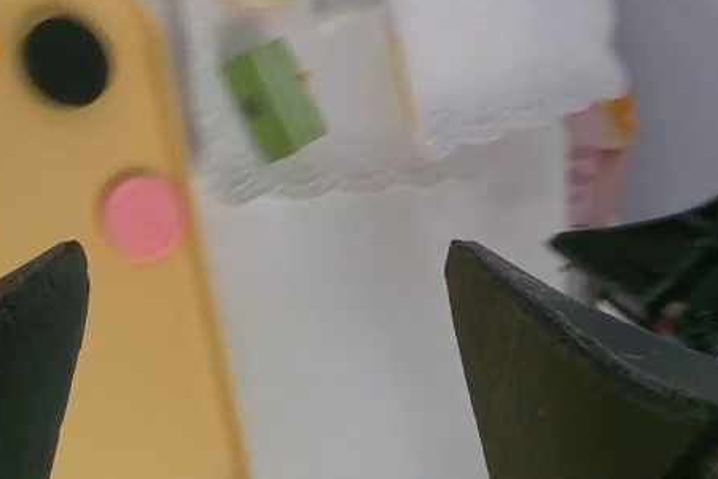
[request] With left and right reversed by mistake, which of the green square cake or the pink round located at <142, 206> would be picked as 'the one on the right'?
[reply] the pink round
[request] If the camera image is displayed rotated a half-turn, which side, left or right, would the green square cake be on relative to the black round located at <66, 66>?
[reply] left
[request] Which way should the camera turn, left or right, for the black round located at <66, 66> to leave the frame before whatever is at the centre of the current view does?
[reply] right
